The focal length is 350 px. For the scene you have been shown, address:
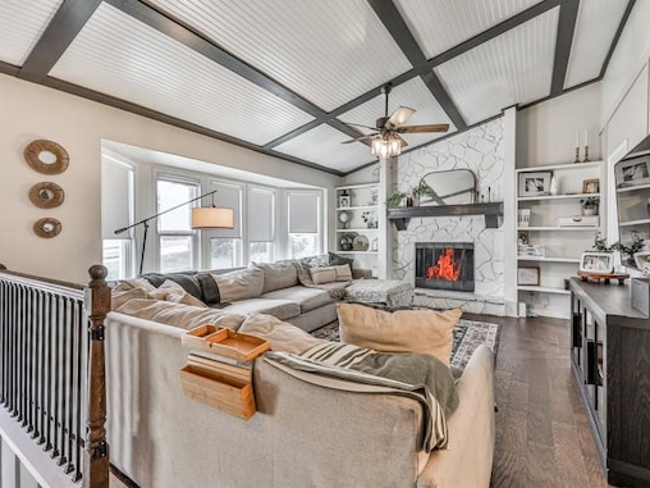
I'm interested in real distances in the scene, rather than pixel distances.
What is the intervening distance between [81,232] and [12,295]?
0.76 m

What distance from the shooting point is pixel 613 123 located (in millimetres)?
3946

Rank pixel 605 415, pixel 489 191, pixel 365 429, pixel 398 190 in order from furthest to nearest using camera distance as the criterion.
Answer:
1. pixel 398 190
2. pixel 489 191
3. pixel 605 415
4. pixel 365 429

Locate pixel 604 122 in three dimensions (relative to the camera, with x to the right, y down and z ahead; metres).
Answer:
(3.69, -1.61, 4.38)

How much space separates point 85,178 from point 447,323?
3159 millimetres

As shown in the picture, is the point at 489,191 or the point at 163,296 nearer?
the point at 163,296

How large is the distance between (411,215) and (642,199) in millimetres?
3664

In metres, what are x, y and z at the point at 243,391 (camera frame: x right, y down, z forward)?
(-0.26, 0.48, 1.17)

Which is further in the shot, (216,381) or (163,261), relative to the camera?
(163,261)

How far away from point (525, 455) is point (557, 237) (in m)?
3.89

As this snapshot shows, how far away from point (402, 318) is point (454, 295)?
14.1ft

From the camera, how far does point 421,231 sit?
19.9 ft

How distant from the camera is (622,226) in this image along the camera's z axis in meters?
2.61

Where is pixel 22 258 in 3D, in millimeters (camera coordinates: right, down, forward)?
(-2317, 99, 2719)

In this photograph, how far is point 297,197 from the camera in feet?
21.1

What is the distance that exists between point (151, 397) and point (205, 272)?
2.99 m

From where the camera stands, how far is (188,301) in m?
2.97

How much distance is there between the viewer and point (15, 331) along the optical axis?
7.97 feet

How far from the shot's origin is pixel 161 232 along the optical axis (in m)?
4.43

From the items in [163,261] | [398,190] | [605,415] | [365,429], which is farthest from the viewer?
[398,190]

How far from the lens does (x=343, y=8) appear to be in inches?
102

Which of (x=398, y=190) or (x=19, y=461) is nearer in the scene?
(x=19, y=461)

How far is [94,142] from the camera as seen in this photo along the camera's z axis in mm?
3072
